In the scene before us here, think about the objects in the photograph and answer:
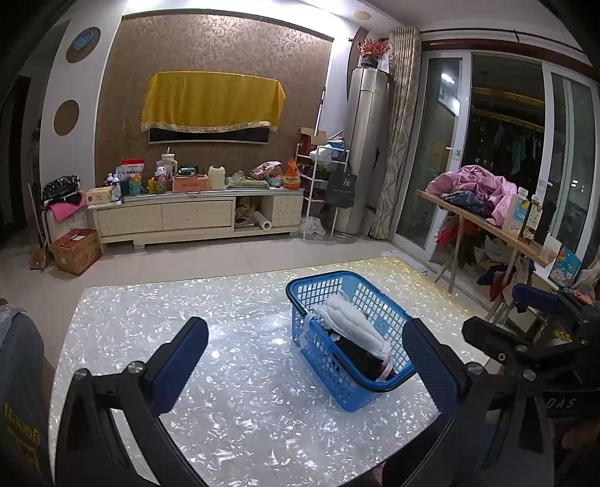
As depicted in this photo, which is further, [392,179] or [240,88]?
[392,179]

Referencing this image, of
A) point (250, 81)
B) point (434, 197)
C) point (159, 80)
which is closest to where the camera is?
point (434, 197)

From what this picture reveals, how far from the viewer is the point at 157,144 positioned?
4.750 ft

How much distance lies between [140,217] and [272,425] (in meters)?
1.649

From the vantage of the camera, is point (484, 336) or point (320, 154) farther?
point (320, 154)

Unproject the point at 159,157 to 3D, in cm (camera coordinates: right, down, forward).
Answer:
(-118.1, -76.7, 149.9)

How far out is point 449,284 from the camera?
115.2 cm

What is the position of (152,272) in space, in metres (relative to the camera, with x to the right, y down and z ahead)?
(-0.981, 0.142, 1.263)

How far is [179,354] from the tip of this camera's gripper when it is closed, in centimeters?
7.4

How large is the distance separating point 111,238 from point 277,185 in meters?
1.444

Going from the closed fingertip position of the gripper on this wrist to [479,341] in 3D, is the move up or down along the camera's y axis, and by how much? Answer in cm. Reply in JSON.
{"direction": "down", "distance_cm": 2.3}

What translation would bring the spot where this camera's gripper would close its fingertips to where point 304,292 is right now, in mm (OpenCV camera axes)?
(3, 51, 335)

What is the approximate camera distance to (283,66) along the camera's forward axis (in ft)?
5.260

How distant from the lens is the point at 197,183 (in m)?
1.488

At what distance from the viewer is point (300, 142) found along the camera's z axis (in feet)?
6.635

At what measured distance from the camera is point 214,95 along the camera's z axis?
56.66 inches

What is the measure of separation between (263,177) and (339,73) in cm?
140.3

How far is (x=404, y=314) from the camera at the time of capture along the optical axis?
39.6 cm

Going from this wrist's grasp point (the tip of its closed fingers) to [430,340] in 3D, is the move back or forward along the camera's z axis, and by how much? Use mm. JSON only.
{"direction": "back", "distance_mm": 48}

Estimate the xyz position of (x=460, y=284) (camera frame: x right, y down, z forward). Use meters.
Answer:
(1.448, 0.315, 1.750)

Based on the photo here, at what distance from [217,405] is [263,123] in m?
1.984

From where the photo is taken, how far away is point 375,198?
240.6cm

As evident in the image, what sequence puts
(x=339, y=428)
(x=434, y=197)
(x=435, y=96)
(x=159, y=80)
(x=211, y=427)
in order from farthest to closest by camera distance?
(x=435, y=96), (x=159, y=80), (x=434, y=197), (x=339, y=428), (x=211, y=427)

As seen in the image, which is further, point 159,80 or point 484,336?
point 159,80

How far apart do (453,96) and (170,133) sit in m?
2.562

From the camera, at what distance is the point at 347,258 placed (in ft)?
6.188

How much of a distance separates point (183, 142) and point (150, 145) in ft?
0.967
